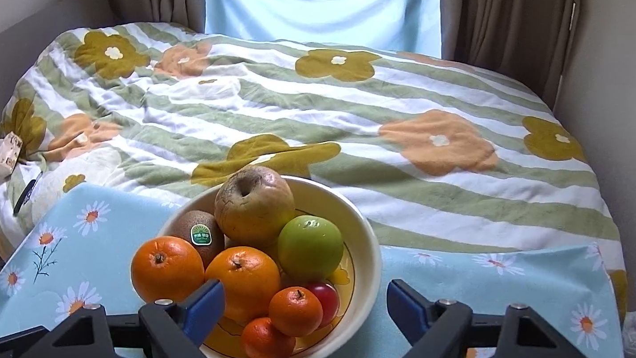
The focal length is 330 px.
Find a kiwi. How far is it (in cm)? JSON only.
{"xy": [196, 227], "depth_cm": 27.6}
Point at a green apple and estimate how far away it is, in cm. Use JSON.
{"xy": [310, 244], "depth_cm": 25.2}
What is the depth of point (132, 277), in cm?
22.0
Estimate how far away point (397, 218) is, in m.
0.568
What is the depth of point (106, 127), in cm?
85.1
